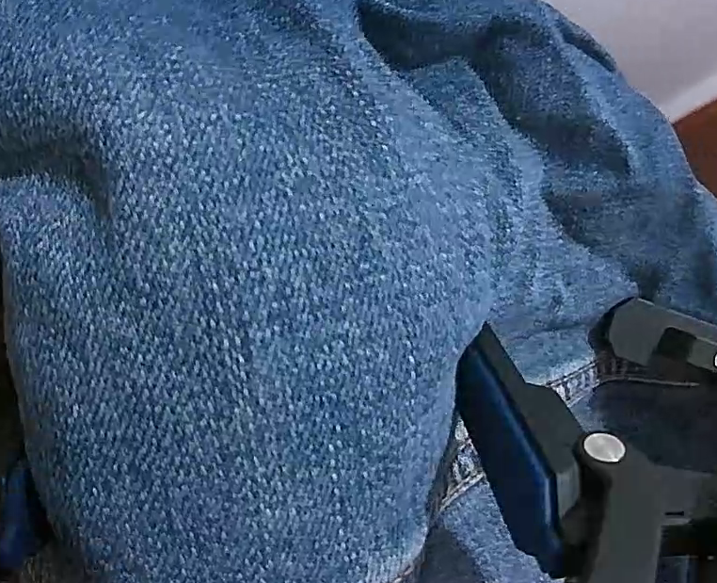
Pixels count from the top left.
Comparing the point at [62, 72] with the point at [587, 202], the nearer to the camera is the point at [62, 72].
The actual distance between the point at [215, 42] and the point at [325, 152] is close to 0.026m.
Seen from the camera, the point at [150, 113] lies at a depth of 0.072m.
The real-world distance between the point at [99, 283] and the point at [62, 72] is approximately 0.032m.
